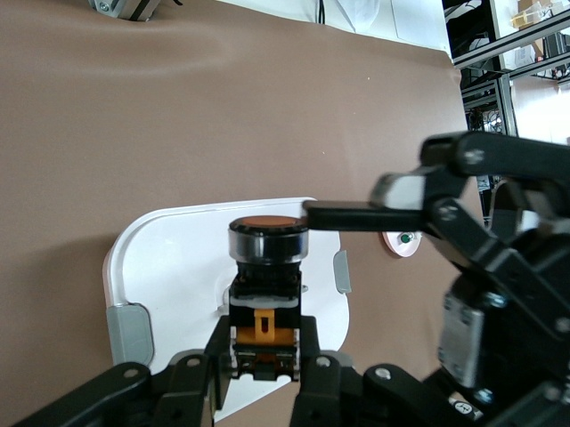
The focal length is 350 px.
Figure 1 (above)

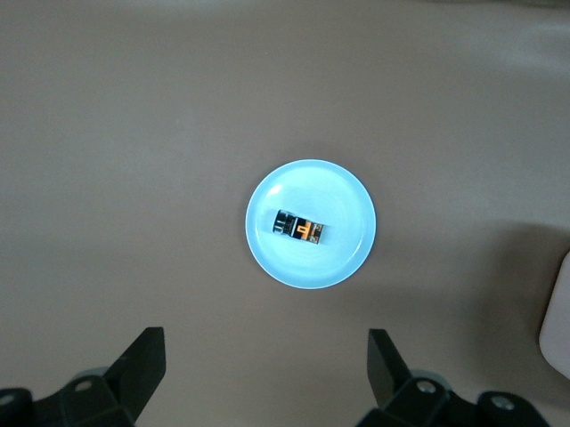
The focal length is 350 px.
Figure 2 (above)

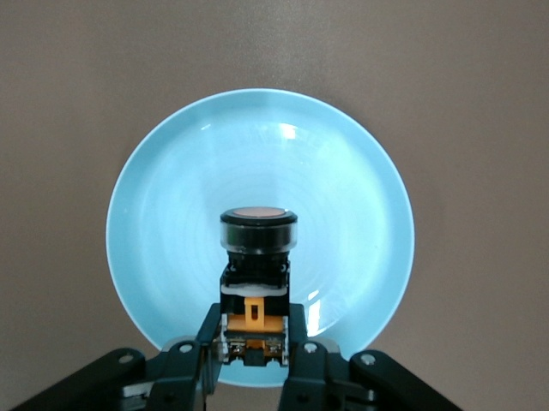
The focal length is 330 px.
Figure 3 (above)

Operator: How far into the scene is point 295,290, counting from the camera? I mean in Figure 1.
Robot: About 5.4 inches
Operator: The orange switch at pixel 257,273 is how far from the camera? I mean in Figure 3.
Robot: About 5.5 inches
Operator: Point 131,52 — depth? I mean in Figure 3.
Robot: About 7.8 inches
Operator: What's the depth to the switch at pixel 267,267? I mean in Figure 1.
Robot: About 5.4 inches
